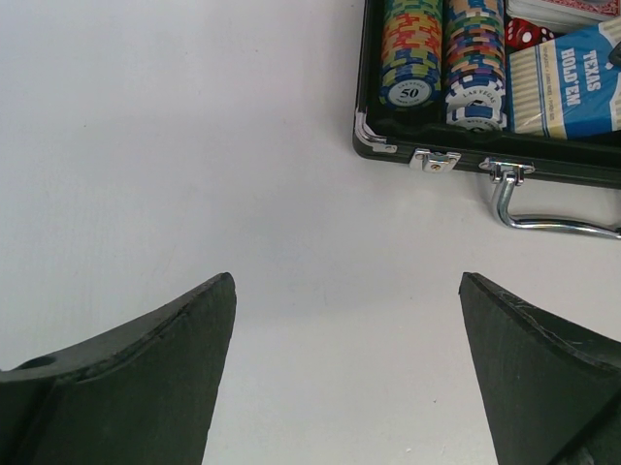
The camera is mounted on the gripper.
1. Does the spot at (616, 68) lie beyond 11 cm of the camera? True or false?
True
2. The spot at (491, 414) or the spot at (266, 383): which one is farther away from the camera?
Of the spot at (491, 414) and the spot at (266, 383), the one sitting further away is the spot at (266, 383).
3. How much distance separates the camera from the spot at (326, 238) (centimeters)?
The depth of the spot at (326, 238) is 26.7 cm.
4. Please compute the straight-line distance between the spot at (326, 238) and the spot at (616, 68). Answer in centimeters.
In the real scene, the spot at (326, 238) and the spot at (616, 68) are separated by 20.5 cm, point to point.
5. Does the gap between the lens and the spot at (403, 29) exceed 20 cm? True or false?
True
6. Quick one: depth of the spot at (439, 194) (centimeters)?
The camera sees the spot at (439, 194) at a depth of 27.6 cm.
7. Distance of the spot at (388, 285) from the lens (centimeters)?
The camera sees the spot at (388, 285) at a depth of 26.0 cm.
